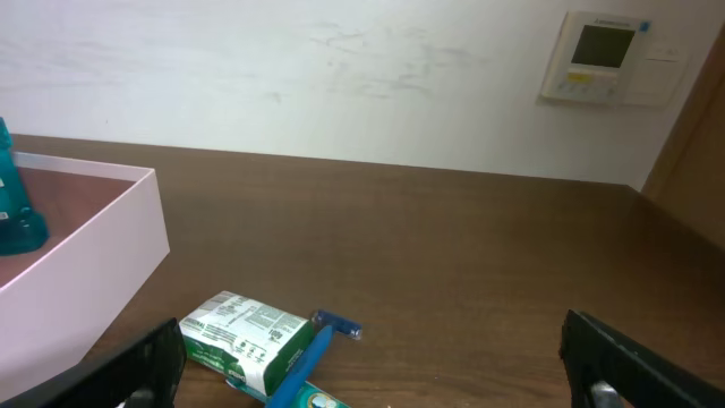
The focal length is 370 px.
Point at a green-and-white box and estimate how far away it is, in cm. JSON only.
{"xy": [247, 339], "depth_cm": 24.7}
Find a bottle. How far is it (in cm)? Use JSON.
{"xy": [24, 230], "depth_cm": 33.6}
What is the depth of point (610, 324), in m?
0.35
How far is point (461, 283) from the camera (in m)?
0.38
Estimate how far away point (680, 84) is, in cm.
58.6
